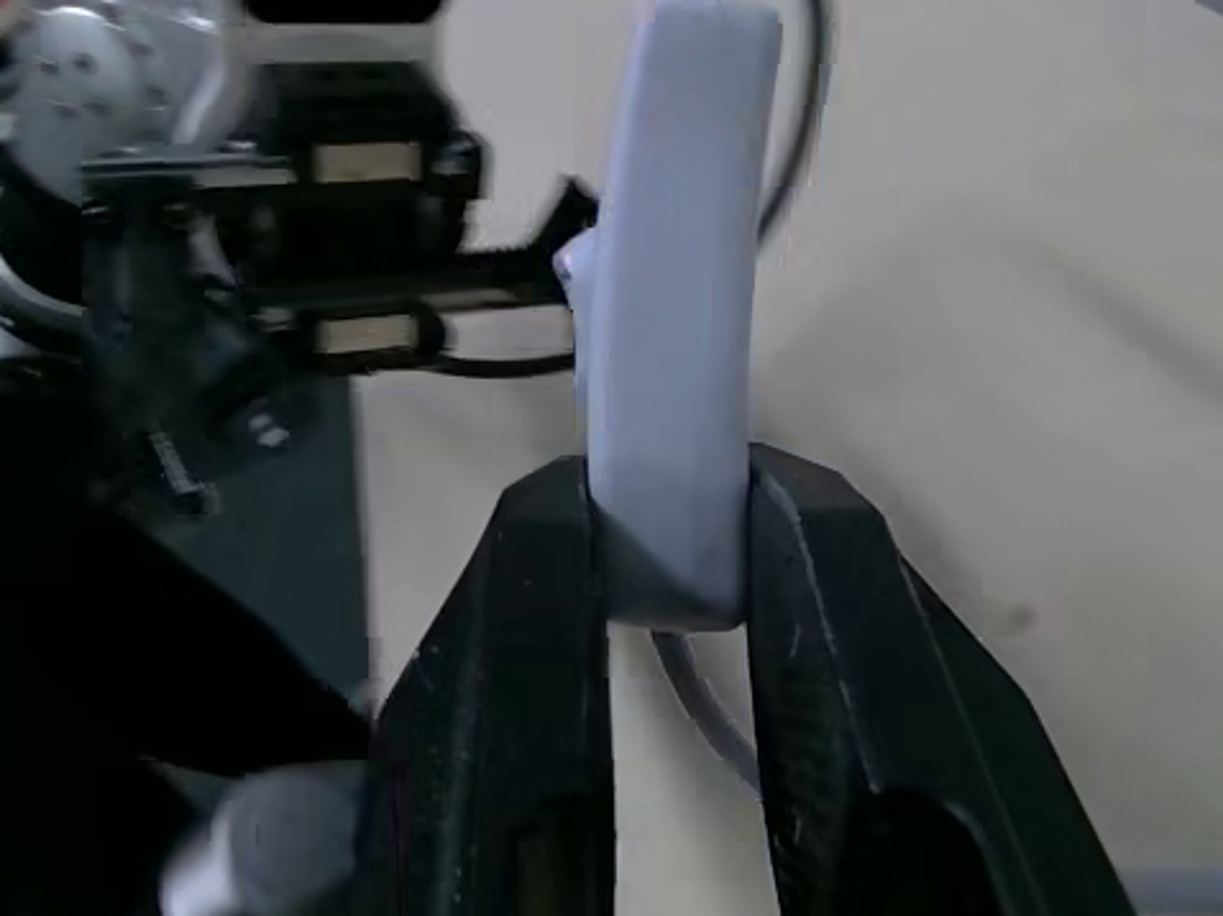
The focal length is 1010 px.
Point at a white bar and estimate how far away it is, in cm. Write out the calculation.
Location: (671, 356)
Edge pixels: (646, 622), (686, 2)
Size in the image = √((686 − 646)² + (622 − 2)²) = 621 px
True size ≈ 5.7 cm
Depth = focal length × true size / size in the image = 1010 × 5.7 / 621 = 9.3 cm
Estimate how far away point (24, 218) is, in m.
0.291
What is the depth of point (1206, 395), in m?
0.222
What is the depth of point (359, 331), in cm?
19.7
